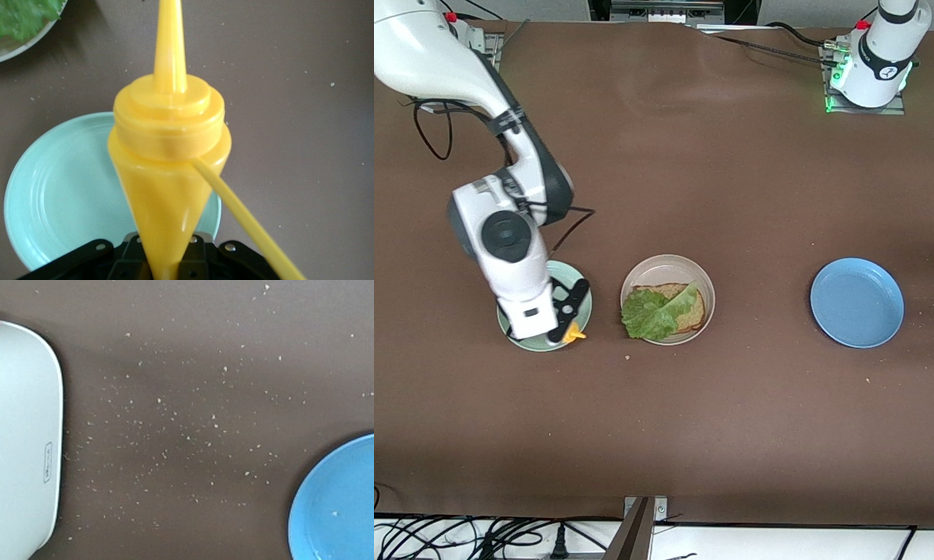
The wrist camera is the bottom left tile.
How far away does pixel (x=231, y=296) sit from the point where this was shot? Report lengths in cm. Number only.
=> 41.9
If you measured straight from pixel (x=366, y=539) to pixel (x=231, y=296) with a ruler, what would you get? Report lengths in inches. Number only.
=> 10.7
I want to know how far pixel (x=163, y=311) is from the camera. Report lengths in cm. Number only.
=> 43.1
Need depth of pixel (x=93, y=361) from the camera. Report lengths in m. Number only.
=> 0.451
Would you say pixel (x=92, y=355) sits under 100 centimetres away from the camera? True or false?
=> True
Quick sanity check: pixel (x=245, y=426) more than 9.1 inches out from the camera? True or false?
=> True
